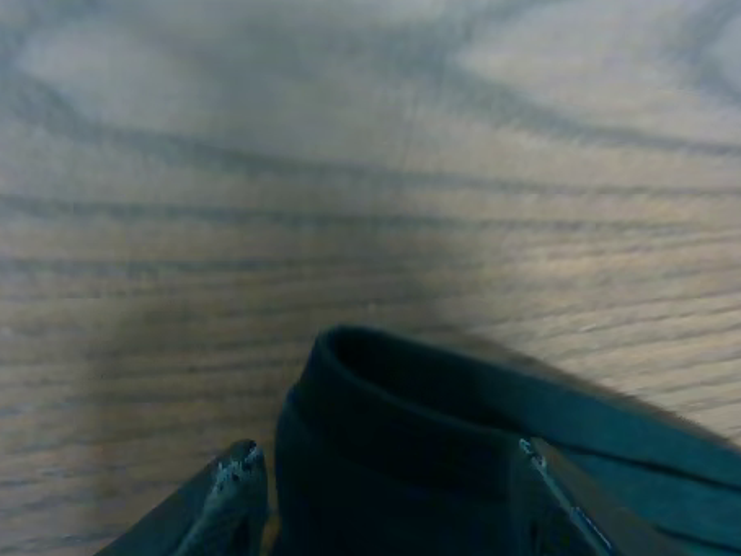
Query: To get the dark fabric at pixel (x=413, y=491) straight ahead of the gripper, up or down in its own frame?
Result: down
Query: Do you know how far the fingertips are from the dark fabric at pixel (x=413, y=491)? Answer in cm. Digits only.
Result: 2.8
